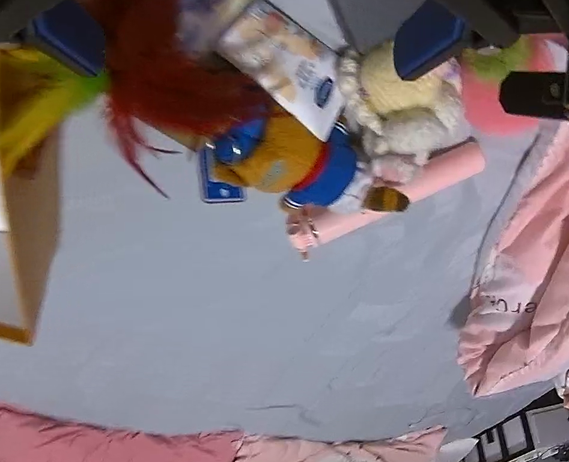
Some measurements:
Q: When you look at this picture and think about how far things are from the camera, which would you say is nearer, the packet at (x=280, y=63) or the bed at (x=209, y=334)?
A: The packet is in front.
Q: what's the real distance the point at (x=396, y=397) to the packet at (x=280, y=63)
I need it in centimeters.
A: Around 79.5 centimeters.
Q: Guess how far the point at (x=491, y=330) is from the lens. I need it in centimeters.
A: Depth: 52.2 centimeters.
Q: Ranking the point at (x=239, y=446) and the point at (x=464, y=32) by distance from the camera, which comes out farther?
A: My answer is the point at (x=239, y=446).
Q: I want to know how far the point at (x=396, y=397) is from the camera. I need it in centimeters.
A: It's roughly 87.6 centimeters from the lens.
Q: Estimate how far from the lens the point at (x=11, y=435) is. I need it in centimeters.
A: Its depth is about 88.5 centimeters.
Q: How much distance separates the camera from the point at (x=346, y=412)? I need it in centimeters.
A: 91.4 centimeters or so.
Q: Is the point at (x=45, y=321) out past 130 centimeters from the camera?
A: no
